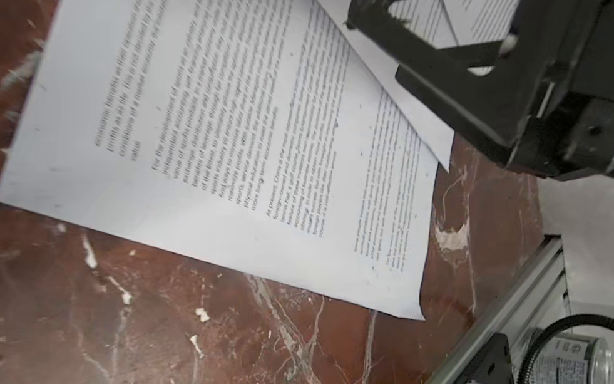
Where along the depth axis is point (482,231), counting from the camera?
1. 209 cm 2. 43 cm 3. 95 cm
2.

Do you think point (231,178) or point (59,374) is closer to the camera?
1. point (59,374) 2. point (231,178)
1.

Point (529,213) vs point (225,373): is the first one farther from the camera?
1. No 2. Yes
2.

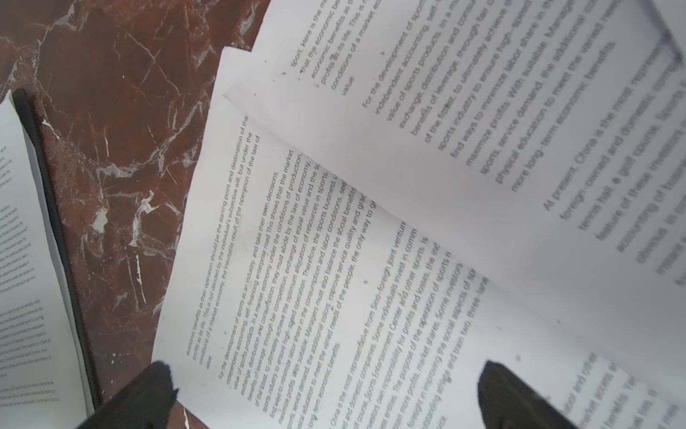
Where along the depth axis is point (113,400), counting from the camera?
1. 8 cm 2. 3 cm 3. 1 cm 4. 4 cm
1.

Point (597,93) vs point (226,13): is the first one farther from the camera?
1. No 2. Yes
1.

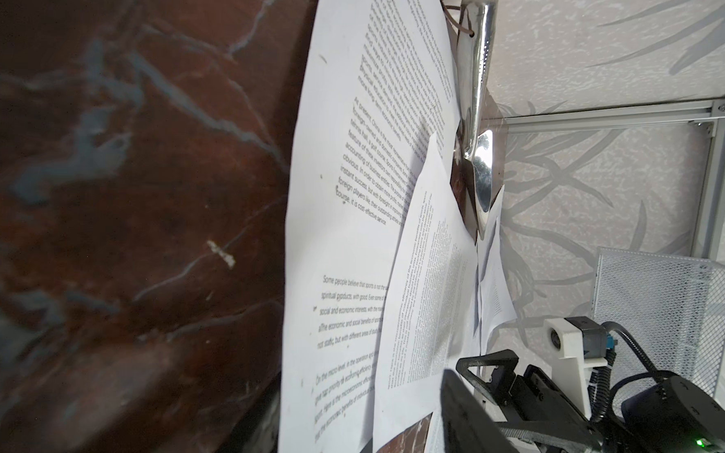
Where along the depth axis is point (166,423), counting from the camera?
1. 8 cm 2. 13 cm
1.

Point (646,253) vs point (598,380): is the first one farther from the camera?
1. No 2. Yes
2.

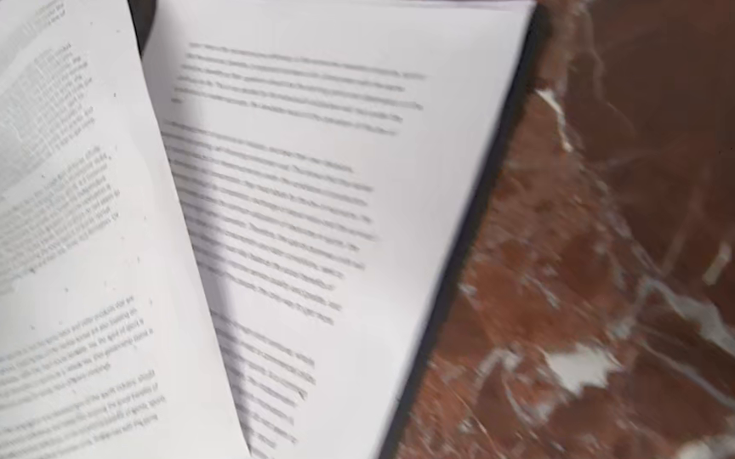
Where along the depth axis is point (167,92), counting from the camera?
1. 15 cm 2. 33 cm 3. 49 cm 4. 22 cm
2.

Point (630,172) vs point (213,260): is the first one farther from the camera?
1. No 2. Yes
1.

